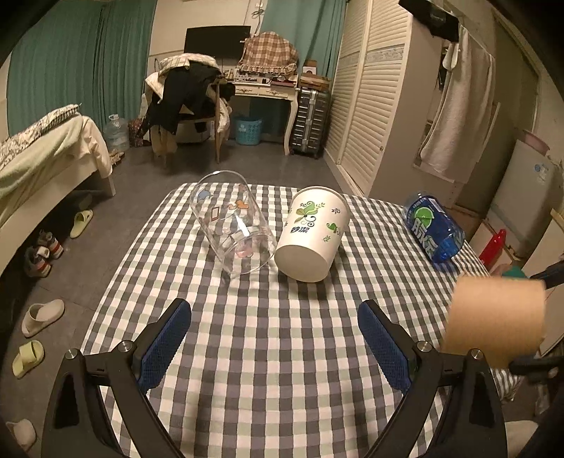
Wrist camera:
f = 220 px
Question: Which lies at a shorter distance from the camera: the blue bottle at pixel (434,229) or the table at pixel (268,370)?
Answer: The table

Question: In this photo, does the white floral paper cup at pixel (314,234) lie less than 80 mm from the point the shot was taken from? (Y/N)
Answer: N

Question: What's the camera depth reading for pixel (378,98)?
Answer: ~1012 mm

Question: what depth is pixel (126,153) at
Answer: ~1809 mm

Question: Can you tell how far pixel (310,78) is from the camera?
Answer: ~1587 mm

